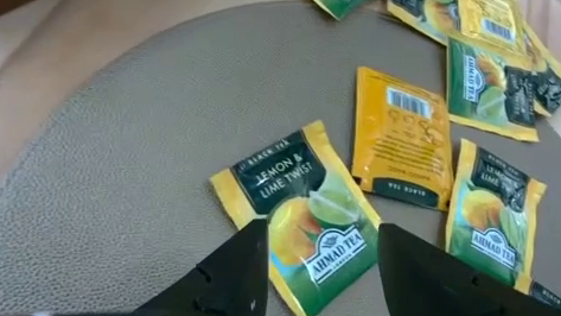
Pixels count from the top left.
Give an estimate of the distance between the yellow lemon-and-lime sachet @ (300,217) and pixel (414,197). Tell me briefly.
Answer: Close to 6.9cm.
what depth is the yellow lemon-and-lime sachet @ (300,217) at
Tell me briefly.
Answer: The camera is 17.7cm from the yellow lemon-and-lime sachet @ (300,217).
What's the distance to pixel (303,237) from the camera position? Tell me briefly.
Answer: About 17.5cm from the camera.
